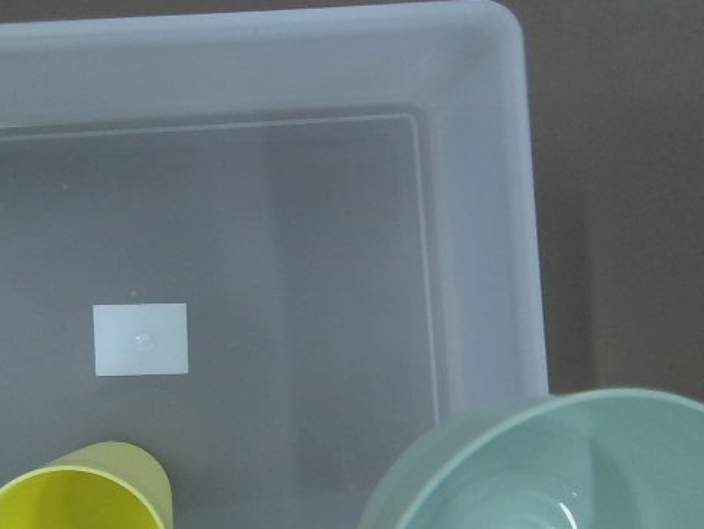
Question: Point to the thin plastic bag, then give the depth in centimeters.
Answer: Can't see any thin plastic bag

Question: Please compute the straight-line distance between the point at [435, 113] and the point at [662, 506].
Answer: Approx. 20.0 cm

